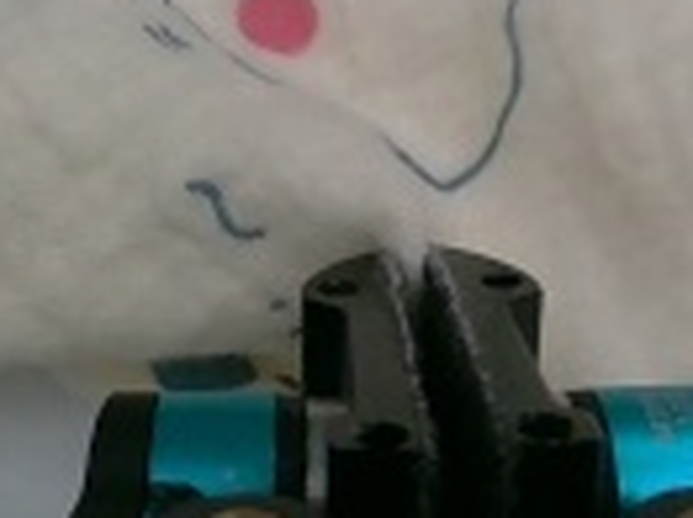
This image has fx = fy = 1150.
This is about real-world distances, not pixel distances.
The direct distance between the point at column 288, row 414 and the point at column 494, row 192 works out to 2 inches.
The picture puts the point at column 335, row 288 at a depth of 4 inches.
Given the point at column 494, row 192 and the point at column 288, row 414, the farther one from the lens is the point at column 494, row 192.
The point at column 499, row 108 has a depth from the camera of 5 inches.
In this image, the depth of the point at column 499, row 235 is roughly 5 inches.
